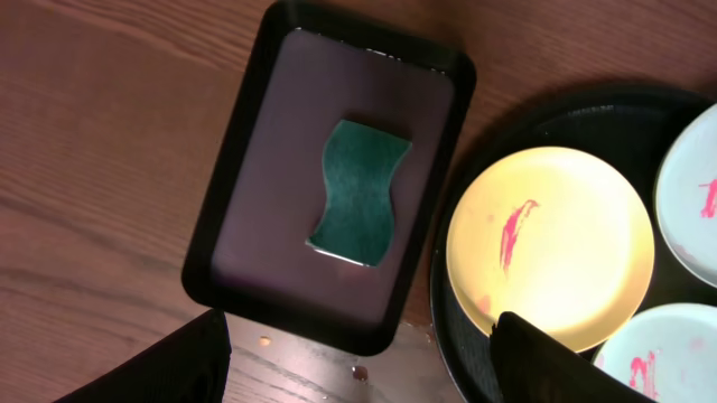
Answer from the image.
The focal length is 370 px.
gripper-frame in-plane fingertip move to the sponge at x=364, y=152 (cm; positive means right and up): (0.3, -2.7)
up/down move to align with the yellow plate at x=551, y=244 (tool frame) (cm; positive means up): -11.2
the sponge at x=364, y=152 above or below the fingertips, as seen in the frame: above
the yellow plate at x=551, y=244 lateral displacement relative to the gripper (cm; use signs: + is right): 17.8
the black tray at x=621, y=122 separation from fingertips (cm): 36.1
